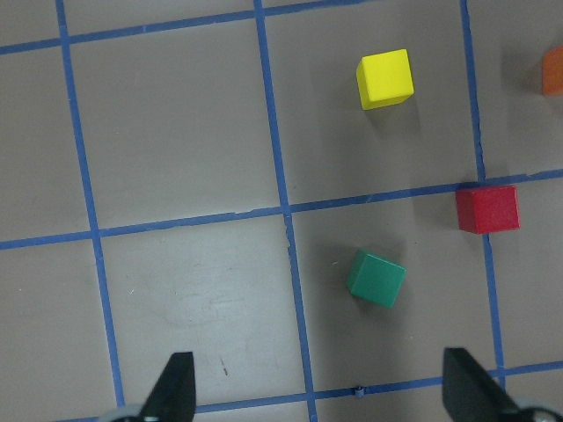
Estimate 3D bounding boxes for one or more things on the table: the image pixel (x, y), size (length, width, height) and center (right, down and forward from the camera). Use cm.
- red cube: [482, 210]; [5.5, 5.0, 5.0]; [23.4, -0.3, 47.2] cm

